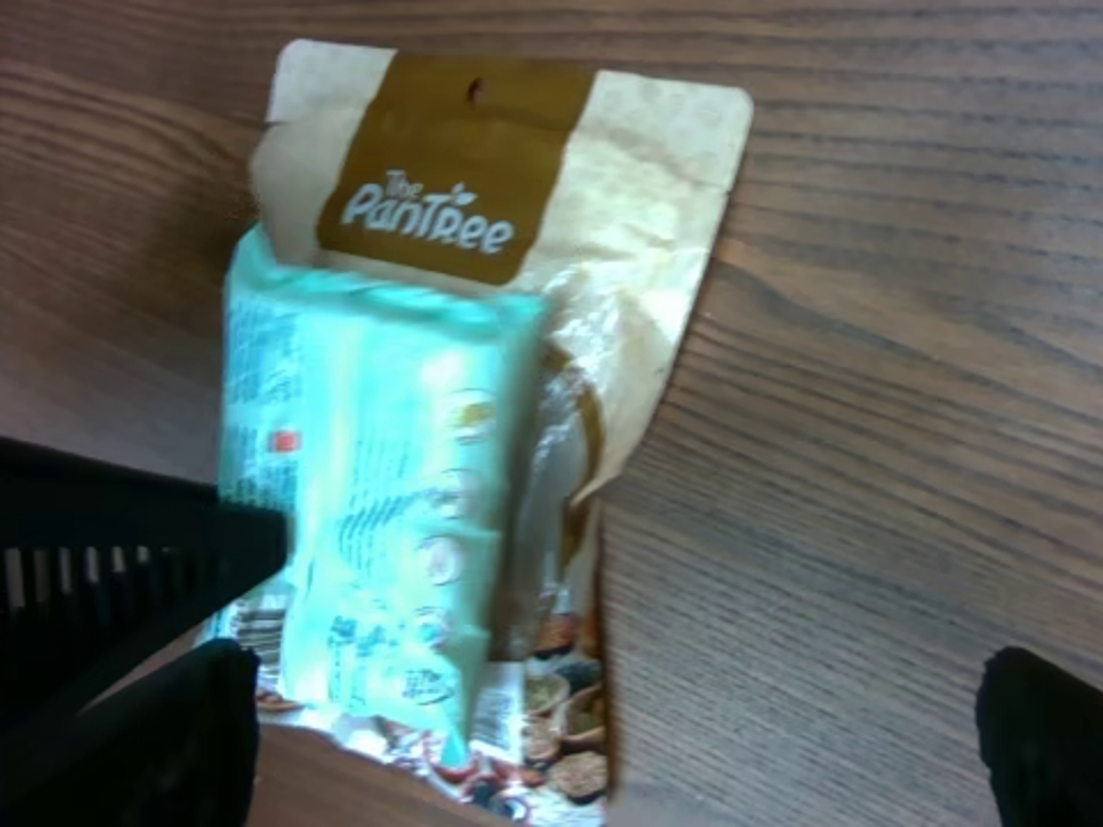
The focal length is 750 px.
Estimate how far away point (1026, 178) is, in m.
0.17
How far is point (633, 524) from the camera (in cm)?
22.0
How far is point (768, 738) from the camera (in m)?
0.21
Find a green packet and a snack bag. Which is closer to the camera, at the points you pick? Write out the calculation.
Green packet: at (380, 368), depth ≈ 17.0 cm
Snack bag: at (472, 175), depth ≈ 20.2 cm
Compare the depths: 17.0 < 20.2
Closer: green packet
